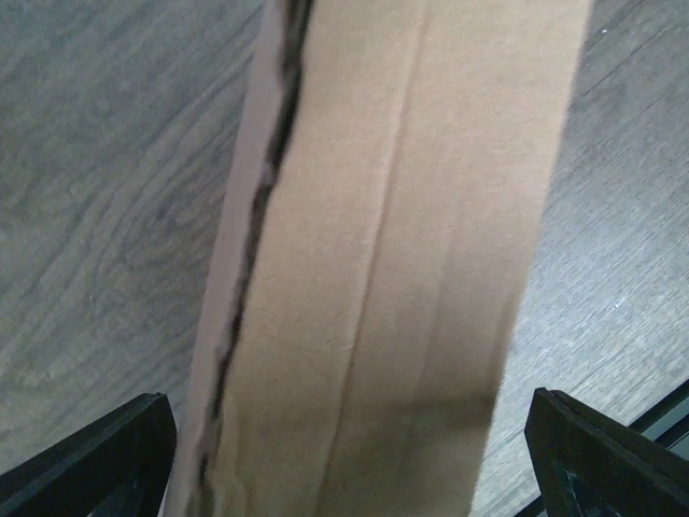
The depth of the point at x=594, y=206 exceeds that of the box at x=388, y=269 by 17.6cm.
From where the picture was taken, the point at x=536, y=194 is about 8.1cm away.
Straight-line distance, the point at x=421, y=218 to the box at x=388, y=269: 1.2cm.
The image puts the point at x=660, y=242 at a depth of 25.7cm.
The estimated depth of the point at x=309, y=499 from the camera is 8.5cm.
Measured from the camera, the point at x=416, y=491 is 8.7cm away.
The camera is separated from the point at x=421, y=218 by 8.1cm.
